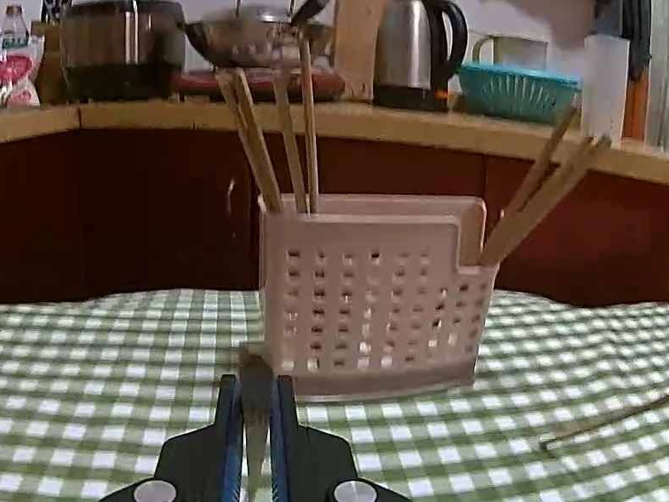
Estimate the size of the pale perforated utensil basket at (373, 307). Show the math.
Actual span ≈ 15.7 cm
Opposite edges: (379, 196), (379, 396)
Apparent span = 396 − 196 = 200 px
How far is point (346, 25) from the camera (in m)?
1.20
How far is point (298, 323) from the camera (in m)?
0.37
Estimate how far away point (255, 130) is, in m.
0.31
